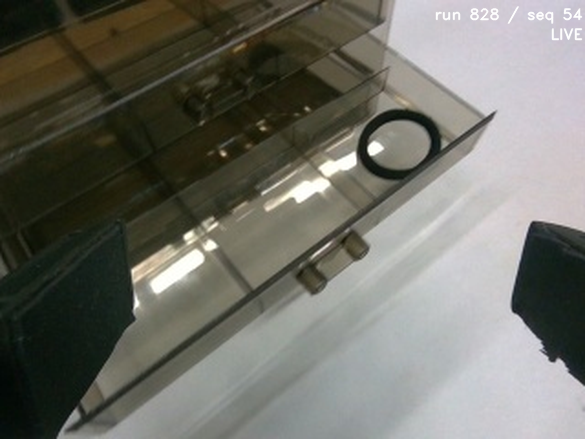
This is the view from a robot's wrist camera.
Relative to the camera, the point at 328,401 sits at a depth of 7.3 inches.
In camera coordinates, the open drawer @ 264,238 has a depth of 9.2 inches.
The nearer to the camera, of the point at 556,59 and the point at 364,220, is the point at 364,220.
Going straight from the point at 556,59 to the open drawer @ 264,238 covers 10.9 inches.
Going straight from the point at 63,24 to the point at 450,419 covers 12.0 inches.
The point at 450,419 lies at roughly 7.1 inches from the camera.
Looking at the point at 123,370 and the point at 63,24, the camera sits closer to the point at 123,370.
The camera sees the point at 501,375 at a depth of 7.5 inches.
